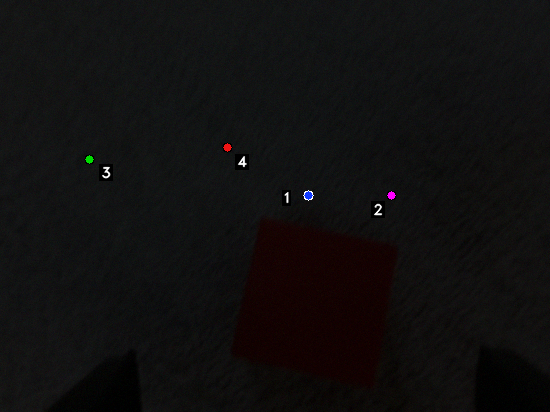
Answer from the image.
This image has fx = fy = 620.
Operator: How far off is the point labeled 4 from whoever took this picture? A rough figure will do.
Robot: ~213 mm
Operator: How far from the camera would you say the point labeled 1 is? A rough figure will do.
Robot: ~209 mm
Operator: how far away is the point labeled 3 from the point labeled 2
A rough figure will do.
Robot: ~102 mm
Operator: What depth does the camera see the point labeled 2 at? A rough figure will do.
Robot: ~208 mm
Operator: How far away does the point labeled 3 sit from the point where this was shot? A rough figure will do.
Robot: ~214 mm
